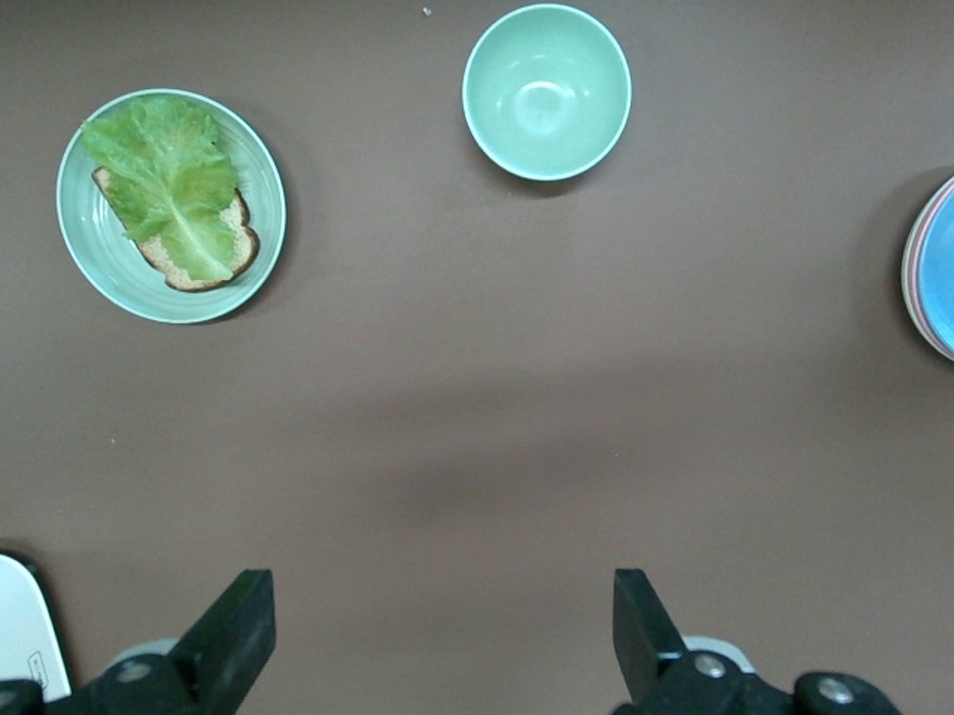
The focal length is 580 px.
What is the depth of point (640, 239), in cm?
52.5
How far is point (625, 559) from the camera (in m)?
0.570
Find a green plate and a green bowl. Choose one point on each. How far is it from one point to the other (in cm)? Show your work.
Green plate: pixel (108, 256), depth ~ 51.7 cm
Green bowl: pixel (547, 85), depth ~ 49.5 cm
Difference in the image plane ~ 41.9 cm
Depth difference = 51.7 - 49.5 = 2.2 cm
Total distance = sqrt(difference in the image plane**2 + depth difference**2) = sqrt(41.9**2 + 2.2**2) = 42.0 cm
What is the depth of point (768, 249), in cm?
52.5
